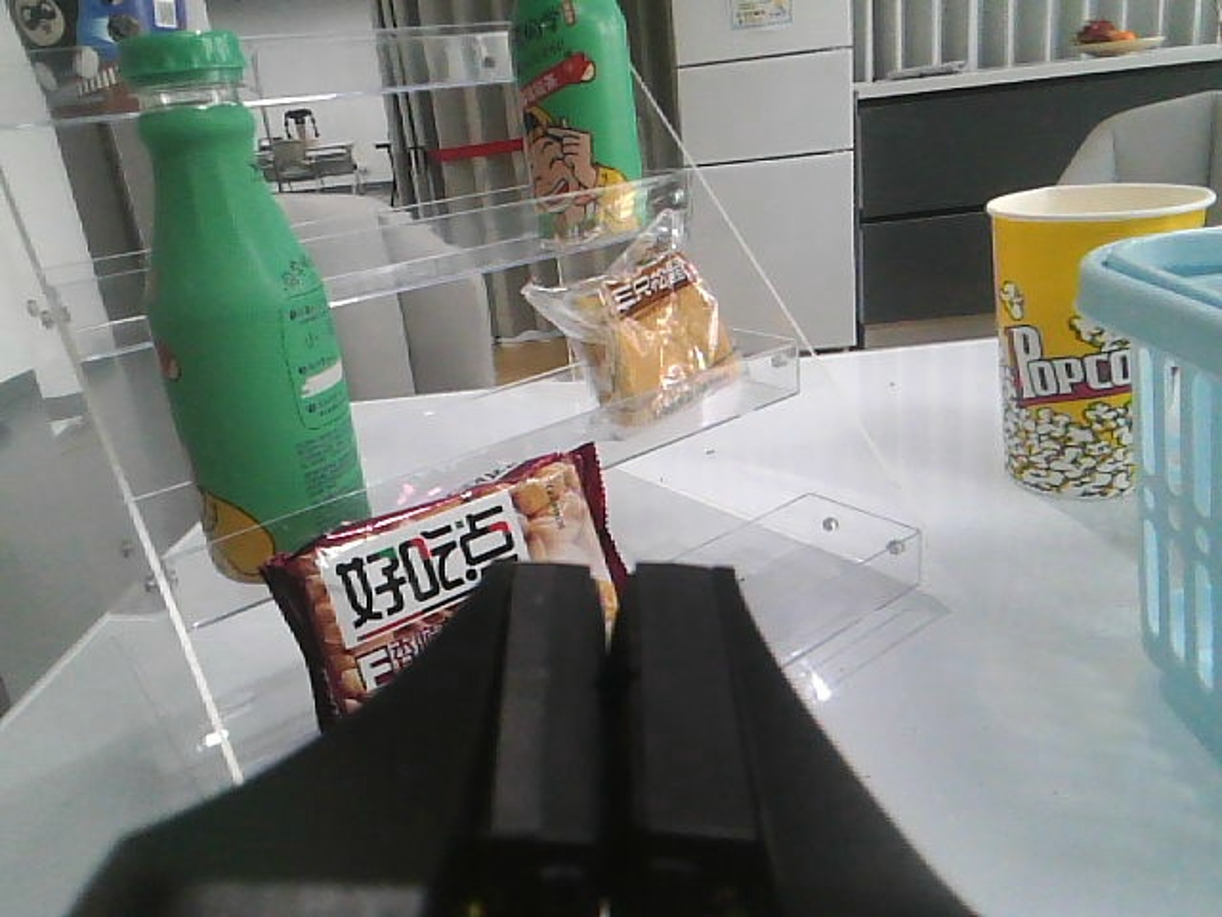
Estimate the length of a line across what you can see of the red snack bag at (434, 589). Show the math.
Real size ≈ 13.1 cm
Edges: (296, 639), (605, 529)
Size in the image = √((605 - 296)² + (639 - 529)²) = 328 px
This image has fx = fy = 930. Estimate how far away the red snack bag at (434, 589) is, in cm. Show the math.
Distance from the camera = focal length · real size / size in the image = 930 · 13.1 / 328 = 37.1 cm
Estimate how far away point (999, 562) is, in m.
0.522
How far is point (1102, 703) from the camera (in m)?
0.404
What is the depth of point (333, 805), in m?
0.061
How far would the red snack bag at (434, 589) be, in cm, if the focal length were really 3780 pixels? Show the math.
Distance from the camera = focal length · real size / size in the image = 3780 · 13.1 / 328 = 151.0 cm
